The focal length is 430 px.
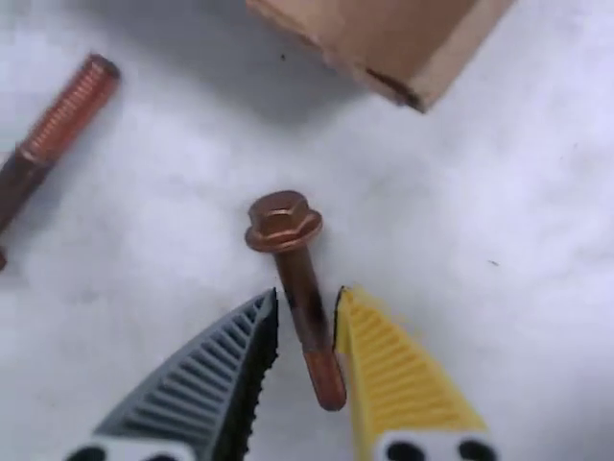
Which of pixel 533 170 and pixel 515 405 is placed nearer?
pixel 533 170

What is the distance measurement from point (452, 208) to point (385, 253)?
0.073ft

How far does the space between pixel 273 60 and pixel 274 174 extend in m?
0.029

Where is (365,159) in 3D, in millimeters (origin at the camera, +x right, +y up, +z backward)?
(15, 19, -116)

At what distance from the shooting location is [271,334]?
0.379 feet

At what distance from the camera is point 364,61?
0.069m

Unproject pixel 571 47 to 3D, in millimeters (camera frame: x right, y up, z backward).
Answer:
(64, 45, -106)

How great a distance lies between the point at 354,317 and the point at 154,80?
0.078m

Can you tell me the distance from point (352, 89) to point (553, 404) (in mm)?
118

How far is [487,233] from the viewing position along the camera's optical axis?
0.123m

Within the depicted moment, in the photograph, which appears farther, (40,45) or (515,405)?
(515,405)

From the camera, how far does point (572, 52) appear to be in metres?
0.106

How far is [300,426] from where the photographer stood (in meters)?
0.147

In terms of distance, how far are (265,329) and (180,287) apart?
35mm

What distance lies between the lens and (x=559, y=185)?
0.384ft

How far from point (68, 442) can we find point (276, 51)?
14.7 cm

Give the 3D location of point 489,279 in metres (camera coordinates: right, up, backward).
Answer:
(0.053, -0.014, -0.127)

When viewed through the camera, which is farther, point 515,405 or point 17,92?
point 515,405

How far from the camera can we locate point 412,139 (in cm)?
11.4

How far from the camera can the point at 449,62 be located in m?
0.064

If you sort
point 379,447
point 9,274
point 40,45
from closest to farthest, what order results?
point 379,447, point 40,45, point 9,274

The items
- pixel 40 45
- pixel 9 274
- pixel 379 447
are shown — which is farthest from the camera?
pixel 9 274

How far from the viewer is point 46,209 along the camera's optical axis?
123 millimetres
